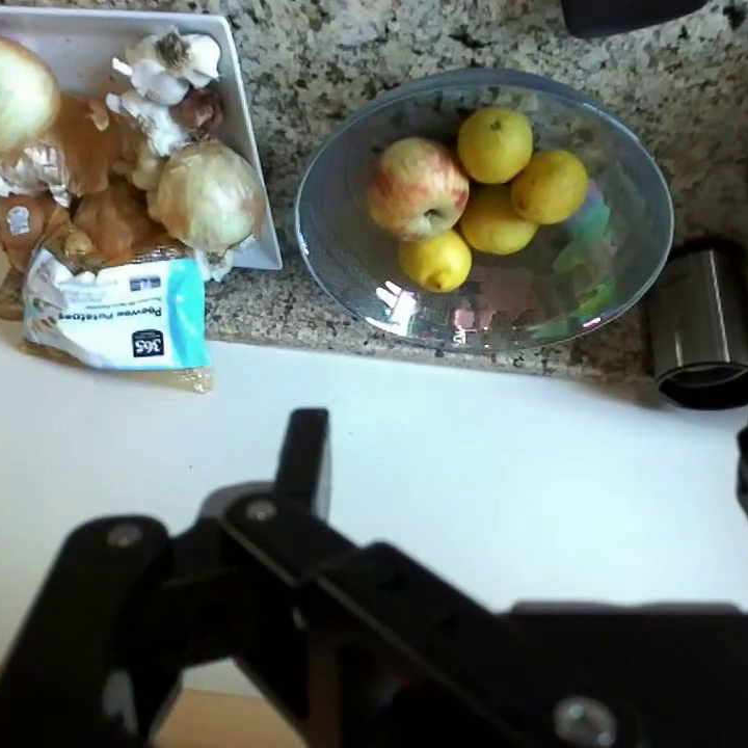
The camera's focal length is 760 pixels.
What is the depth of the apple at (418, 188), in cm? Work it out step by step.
True span ≈ 8.3 cm
Opposite edges: (392, 233), (444, 146)
Span in pixels = √((444 − 392)² + (233 − 146)²) = 101 px
Depth = focal length × true span ÷ span in pixels = 760 × 8.3 ÷ 101 = 62.5 cm
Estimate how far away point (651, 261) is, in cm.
60.1
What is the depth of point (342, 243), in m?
0.657
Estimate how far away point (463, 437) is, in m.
0.729
